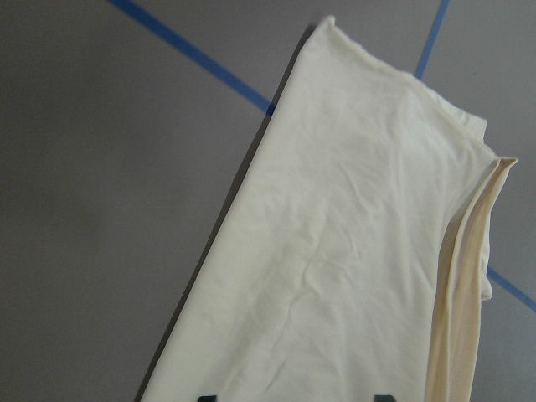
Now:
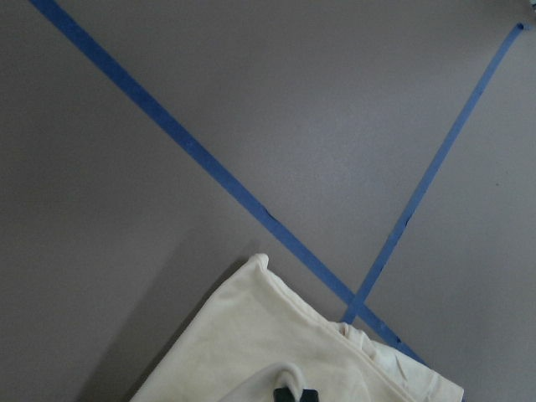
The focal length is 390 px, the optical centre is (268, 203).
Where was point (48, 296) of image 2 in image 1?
[120, 276]
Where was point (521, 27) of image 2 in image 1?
out of view
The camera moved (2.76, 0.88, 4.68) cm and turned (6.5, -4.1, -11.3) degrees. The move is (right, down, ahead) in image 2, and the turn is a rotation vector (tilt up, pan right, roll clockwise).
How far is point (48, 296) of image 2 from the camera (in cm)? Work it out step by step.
Match in image 1: (120, 276)
Lens distortion: small
With the camera's turn undone = (120, 276) rotated by (-6.5, 4.1, 11.3) degrees = (132, 292)
Shift in x = 132 - 48 = 84 px
Pixels from centre = 132 - 268 = -136 px
Depth = (focal length * move right - pixels from centre * move ahead) / shift = (390 * 2.76 - (-136) * 4.68) / 84 = (1076.4 - (-636.48)) / 84 = 1712.88 / 84 = 20.4 cm
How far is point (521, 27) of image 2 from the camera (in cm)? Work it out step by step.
Match in image 1: out of view, so can't triangulate
Depth: about 40.9 cm
